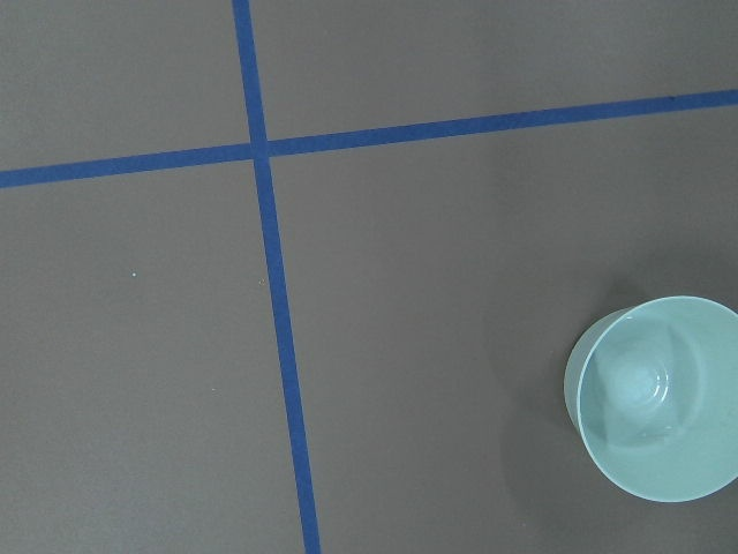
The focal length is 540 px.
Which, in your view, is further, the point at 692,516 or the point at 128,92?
the point at 692,516

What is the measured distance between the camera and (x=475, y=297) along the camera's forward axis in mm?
342

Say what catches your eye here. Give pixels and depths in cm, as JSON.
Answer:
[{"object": "bowl", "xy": [657, 398], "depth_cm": 34.6}]

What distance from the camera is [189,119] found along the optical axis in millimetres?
328

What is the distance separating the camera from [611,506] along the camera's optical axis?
0.35 m

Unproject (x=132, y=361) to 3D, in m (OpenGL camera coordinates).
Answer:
(-0.147, -0.051, -0.332)

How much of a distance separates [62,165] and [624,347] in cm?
36.9

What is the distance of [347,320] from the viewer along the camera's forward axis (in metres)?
0.34

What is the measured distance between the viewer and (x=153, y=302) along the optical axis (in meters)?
0.33

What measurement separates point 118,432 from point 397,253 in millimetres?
207

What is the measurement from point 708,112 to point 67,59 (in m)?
0.40

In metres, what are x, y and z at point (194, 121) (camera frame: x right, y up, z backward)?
(-0.107, 0.096, -0.328)

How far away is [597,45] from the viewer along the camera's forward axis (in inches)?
13.38

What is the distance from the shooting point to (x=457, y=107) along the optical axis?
1.104 feet

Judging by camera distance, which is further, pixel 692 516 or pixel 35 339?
pixel 692 516

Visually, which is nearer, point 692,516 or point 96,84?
point 96,84

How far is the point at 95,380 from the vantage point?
332 millimetres

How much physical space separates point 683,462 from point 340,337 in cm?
22.5
